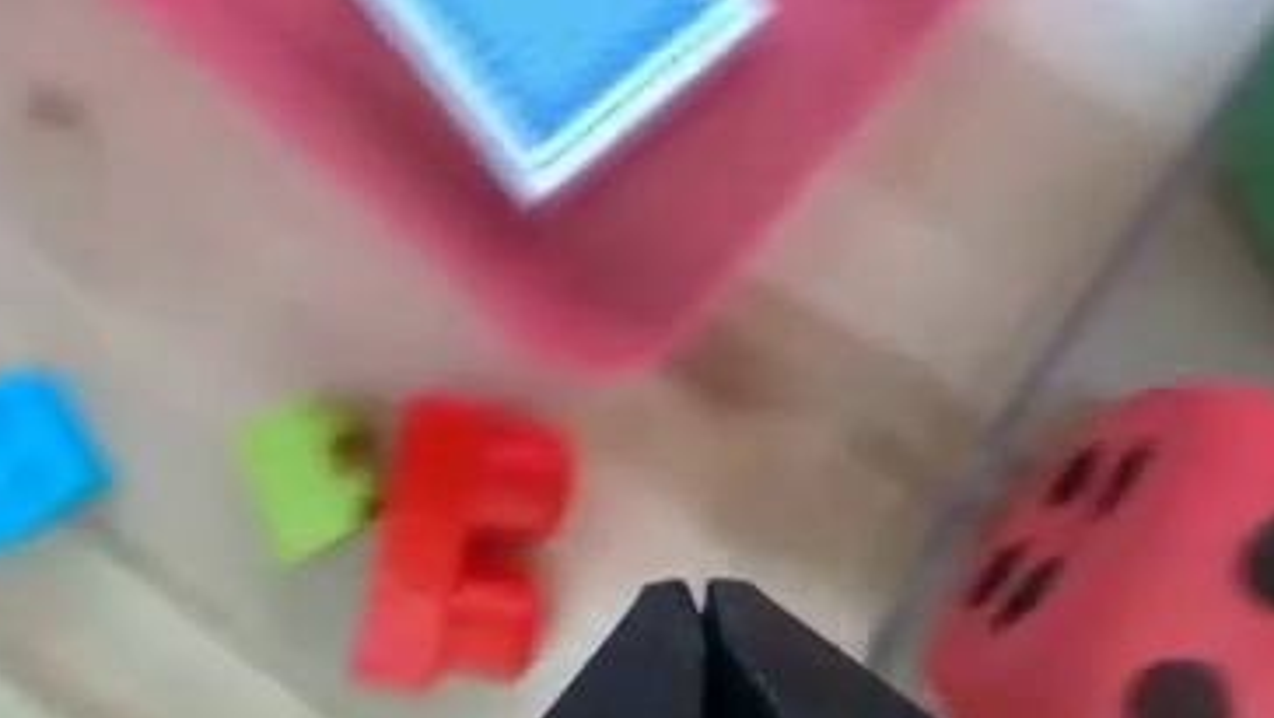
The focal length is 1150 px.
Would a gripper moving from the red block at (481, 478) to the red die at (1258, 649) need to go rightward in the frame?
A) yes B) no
A) yes
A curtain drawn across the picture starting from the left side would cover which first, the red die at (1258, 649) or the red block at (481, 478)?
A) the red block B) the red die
A) the red block
